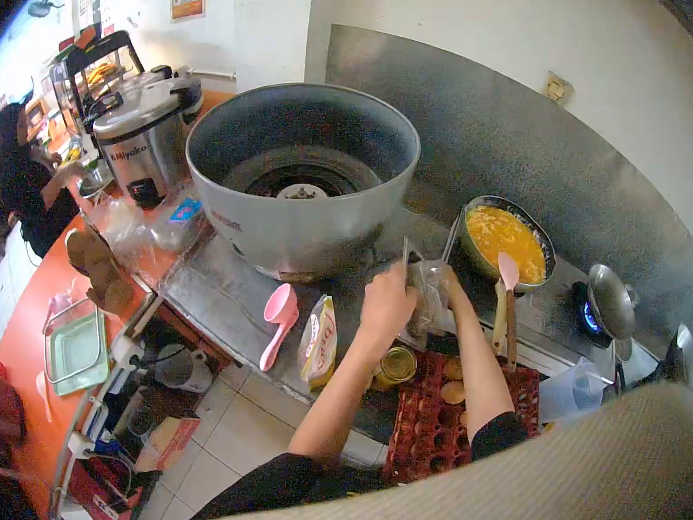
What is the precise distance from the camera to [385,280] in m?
0.391

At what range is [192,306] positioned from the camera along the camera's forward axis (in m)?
0.632

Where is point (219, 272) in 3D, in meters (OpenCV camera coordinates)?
(-0.346, 0.034, 0.694)

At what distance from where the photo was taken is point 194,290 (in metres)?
0.654

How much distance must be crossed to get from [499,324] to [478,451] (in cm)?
24.6

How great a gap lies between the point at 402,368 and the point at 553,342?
1.489 ft

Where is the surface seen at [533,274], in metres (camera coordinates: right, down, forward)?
(0.469, 0.037, 0.578)

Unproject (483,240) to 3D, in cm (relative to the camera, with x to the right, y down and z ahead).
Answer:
(33.7, -4.8, 62.0)

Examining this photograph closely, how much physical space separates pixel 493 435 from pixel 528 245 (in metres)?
0.506

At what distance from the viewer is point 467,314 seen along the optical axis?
0.429m

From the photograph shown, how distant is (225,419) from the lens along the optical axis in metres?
1.193

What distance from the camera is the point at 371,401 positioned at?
1.673 ft

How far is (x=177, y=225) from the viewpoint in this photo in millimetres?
653

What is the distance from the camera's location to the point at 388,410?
488 mm

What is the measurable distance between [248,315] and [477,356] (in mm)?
518

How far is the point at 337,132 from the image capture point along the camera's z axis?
654mm

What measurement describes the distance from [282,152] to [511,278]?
0.642 meters
